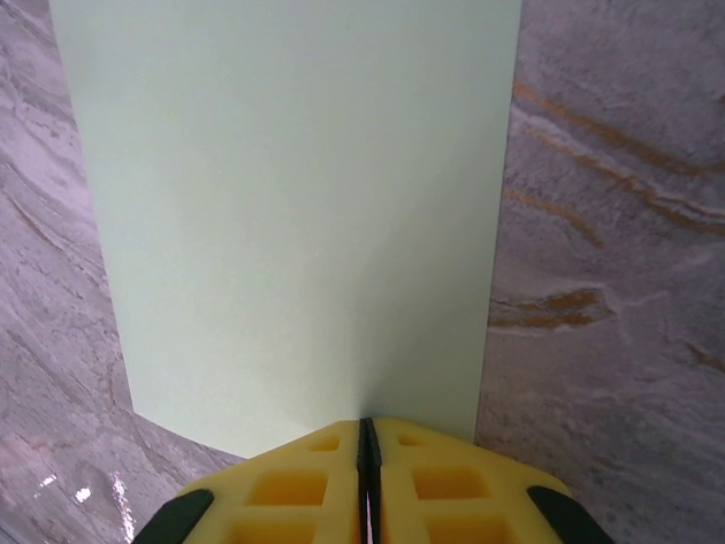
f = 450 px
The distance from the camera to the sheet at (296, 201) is 8.3 centimeters.
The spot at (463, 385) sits 7.9 centimeters from the camera.
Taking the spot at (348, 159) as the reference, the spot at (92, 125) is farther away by 2.9 centimeters.
